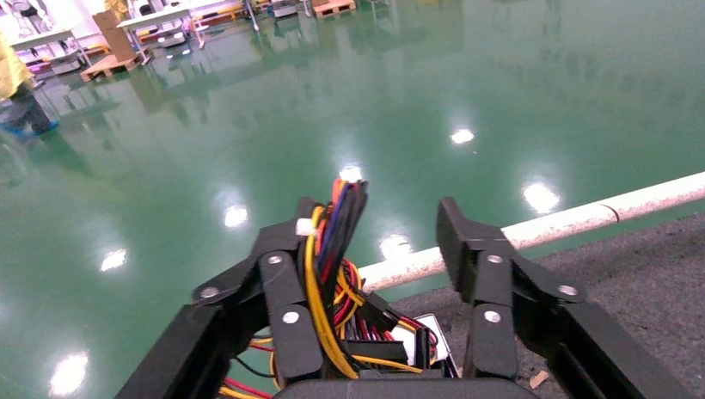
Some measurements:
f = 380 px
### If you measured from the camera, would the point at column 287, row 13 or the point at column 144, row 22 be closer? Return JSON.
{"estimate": "point at column 144, row 22"}

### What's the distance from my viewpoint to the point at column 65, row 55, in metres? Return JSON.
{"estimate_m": 6.22}

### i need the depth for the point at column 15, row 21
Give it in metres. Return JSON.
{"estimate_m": 5.70}

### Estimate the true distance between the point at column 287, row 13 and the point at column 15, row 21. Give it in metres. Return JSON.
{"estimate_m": 4.21}

